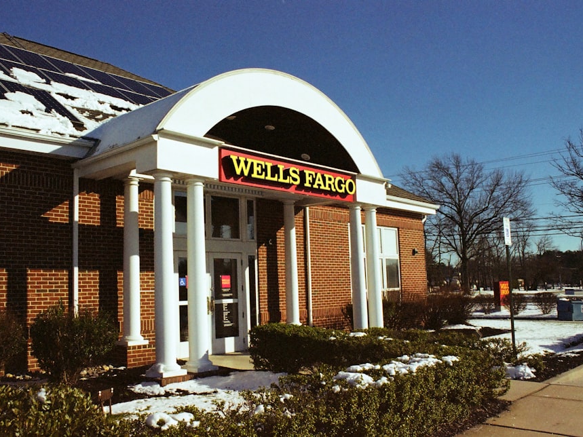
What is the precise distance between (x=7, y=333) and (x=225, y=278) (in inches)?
212

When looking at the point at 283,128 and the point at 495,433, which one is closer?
the point at 495,433

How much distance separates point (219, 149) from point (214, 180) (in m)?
0.52

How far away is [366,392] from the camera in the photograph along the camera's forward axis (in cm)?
501

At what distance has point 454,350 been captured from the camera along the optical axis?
23.5 feet

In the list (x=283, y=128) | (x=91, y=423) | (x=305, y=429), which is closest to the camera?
(x=91, y=423)

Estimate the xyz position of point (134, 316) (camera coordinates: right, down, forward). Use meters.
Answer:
(-2.77, 1.73, 9.56)

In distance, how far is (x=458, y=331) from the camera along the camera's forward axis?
13.6 meters

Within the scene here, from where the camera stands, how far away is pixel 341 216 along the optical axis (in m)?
15.1

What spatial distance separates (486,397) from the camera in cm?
676

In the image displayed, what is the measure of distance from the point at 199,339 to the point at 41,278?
9.50 ft

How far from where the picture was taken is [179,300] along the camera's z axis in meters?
10.7

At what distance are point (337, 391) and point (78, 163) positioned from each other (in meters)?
6.43

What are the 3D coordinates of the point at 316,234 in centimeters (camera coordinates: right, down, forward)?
(66, 42, 1426)

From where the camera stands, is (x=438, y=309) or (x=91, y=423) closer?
(x=91, y=423)

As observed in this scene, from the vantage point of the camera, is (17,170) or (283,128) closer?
(17,170)

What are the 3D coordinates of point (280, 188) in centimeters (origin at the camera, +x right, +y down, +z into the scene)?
(-20, -55, 996)

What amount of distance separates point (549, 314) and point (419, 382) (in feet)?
62.5

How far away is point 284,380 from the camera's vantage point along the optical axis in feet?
17.7

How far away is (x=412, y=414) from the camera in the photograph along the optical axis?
5.41 meters

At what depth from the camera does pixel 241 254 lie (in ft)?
40.1

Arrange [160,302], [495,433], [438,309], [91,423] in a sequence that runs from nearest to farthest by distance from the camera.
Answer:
[91,423]
[495,433]
[160,302]
[438,309]

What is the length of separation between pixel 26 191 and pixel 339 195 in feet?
19.6
